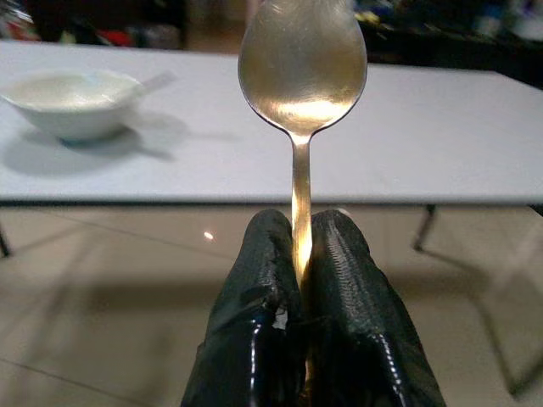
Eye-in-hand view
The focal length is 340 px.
the spot at pixel 265,56 depth estimate	11.9 cm
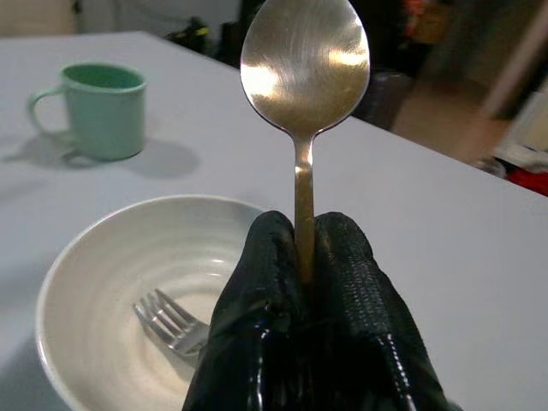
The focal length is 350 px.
the spot at pixel 183,125 depth estimate	45.8 cm
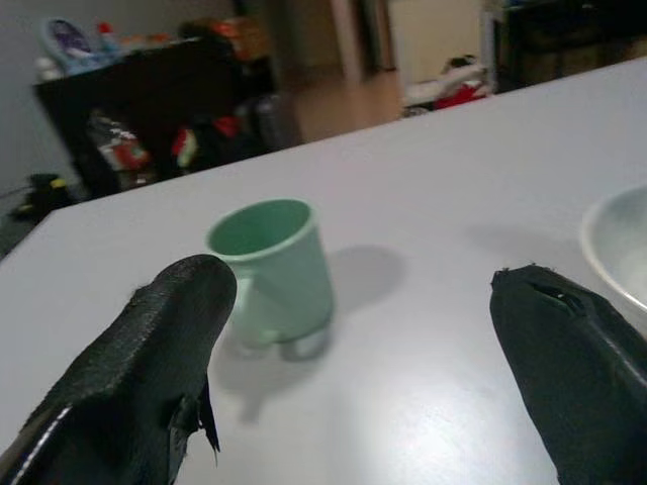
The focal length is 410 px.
the spot at pixel 318,411 depth estimate	24.9 cm
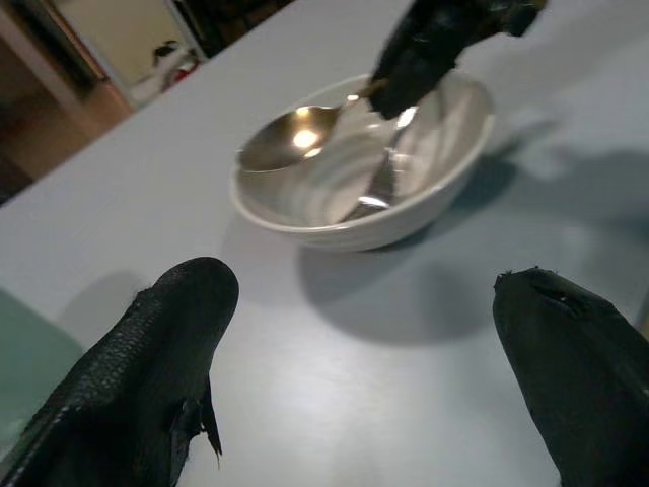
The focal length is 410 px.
the spot at pixel 322,453 depth estimate	19.7 cm
